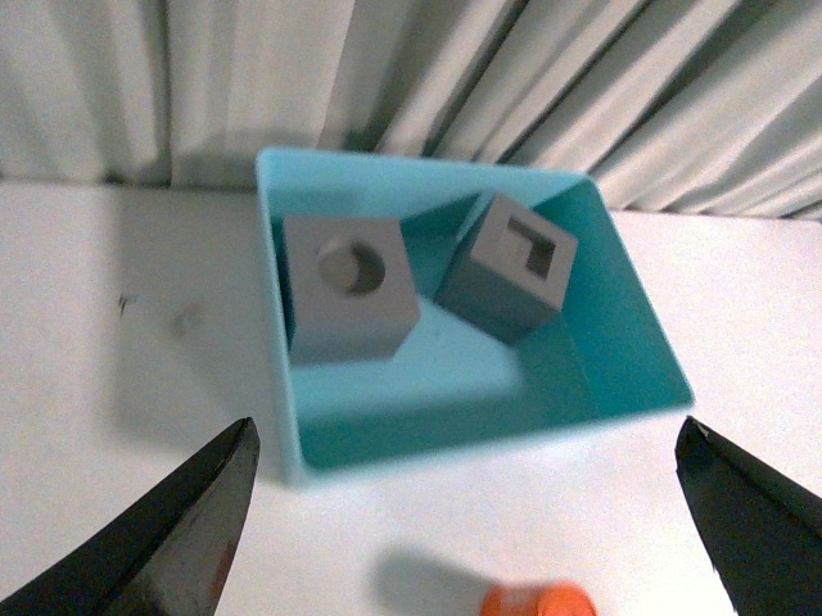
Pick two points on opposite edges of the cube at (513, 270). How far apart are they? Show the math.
Actual span ≈ 11.2 cm
Edges: (480, 327), (544, 219)
Span in pixels = √((544 − 480)² + (327 − 219)²) = 126 px
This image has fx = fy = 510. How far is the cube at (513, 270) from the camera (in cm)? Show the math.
Depth = focal length × actual span / span in pixels = 510 × 11.2 / 126 = 45.3 cm
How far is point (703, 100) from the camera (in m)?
0.465
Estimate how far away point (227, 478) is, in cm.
8.5
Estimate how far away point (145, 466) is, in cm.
33.9
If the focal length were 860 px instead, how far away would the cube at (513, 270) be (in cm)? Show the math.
Depth = focal length × actual span / span in pixels = 860 × 11.2 / 126 = 76.4 cm
